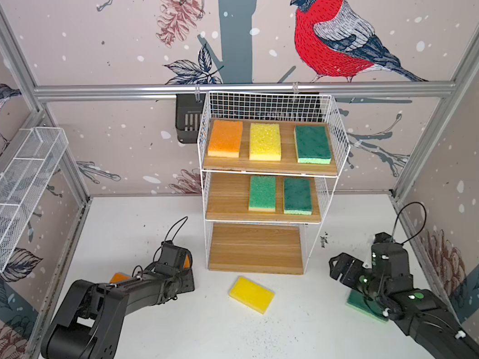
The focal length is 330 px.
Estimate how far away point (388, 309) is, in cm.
60.1
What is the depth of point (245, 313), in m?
0.937
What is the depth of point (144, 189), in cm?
125.7
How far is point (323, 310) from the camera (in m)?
0.939
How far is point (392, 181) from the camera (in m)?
1.224
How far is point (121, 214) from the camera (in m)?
1.178
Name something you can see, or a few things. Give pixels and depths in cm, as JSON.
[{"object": "dark green sponge front", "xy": [297, 193], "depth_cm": 86.2}, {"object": "dark green sponge carried", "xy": [312, 145], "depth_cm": 73.4}, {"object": "orange sponge", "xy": [225, 140], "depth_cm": 74.7}, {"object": "top wooden shelf board", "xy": [288, 161], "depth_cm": 72.7}]
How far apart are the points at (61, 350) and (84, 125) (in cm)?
79.0
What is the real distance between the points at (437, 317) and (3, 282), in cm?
95.9
